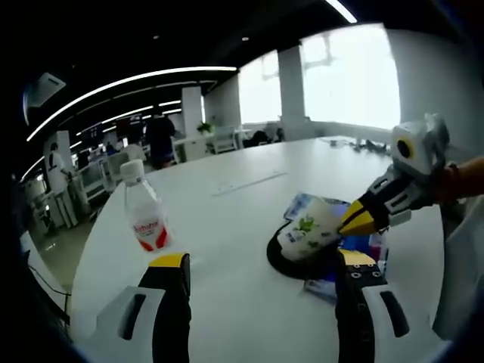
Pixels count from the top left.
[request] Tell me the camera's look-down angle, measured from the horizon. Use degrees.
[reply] 21
